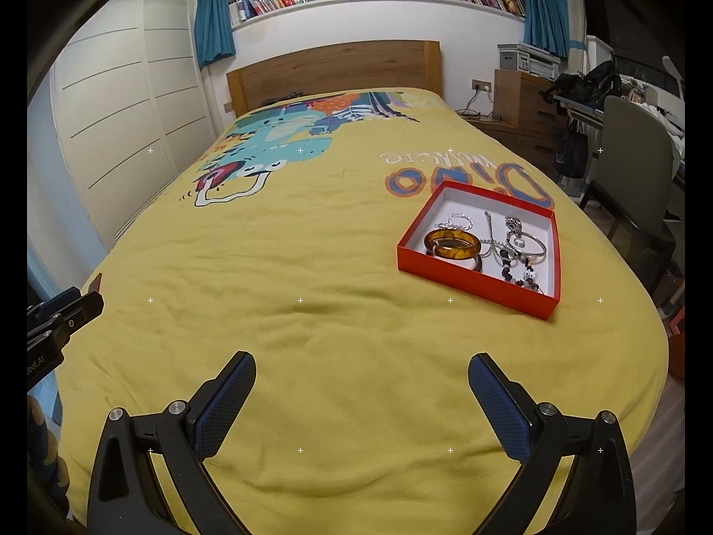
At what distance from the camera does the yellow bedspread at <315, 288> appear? Along the camera's viewing axis, the yellow bedspread at <315, 288> is 304 mm out.
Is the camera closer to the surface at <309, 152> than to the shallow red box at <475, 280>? no
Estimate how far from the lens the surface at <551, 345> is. Measured from the camera, the surface at <551, 345> is 209 mm away.
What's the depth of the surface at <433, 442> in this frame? Seen from the camera, the surface at <433, 442> lies at a depth of 165 mm.
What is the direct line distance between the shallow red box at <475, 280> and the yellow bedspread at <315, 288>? The shallow red box at <475, 280> and the yellow bedspread at <315, 288> are 187 mm apart.
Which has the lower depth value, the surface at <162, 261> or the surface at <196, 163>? Of the surface at <162, 261> and the surface at <196, 163>, the shallower in depth is the surface at <162, 261>.
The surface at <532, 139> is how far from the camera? The surface at <532, 139> lies at roughly 1253 mm from the camera.
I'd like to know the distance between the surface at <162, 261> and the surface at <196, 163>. The 3D distance between the surface at <162, 261> and the surface at <196, 163> comes to 833 mm.
